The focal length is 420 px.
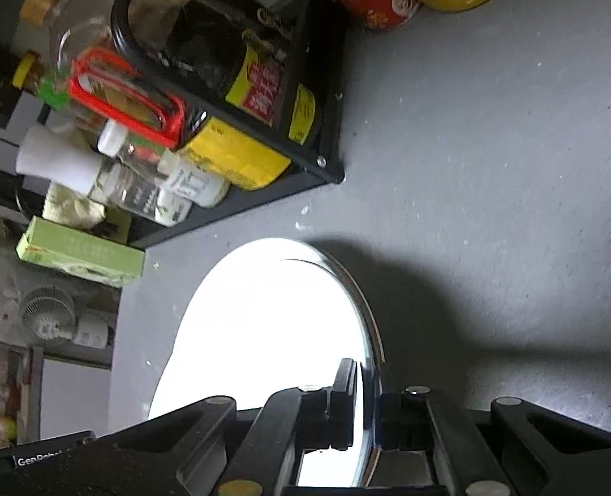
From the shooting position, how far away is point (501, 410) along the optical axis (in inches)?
3.03

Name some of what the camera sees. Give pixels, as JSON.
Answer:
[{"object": "white plate", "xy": [270, 337]}]

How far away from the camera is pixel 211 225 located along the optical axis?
424mm

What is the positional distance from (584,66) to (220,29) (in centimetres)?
24.0

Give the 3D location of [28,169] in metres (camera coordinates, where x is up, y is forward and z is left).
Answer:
(0.087, 0.374, 0.301)

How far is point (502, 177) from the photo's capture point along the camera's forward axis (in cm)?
21.5

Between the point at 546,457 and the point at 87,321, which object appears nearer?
the point at 546,457

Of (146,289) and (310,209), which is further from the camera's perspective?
(146,289)

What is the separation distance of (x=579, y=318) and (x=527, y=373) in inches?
1.47

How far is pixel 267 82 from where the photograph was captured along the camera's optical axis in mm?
278

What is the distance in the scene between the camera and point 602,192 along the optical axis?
170mm

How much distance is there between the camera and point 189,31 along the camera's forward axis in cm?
24.8

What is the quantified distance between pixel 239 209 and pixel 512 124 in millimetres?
242

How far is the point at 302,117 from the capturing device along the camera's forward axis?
11.79 inches

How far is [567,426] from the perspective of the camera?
2.58 inches

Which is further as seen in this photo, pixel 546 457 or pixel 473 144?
pixel 473 144

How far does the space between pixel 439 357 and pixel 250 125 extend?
0.574 ft

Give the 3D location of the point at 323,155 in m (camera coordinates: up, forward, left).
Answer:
(0.068, 0.304, -0.013)
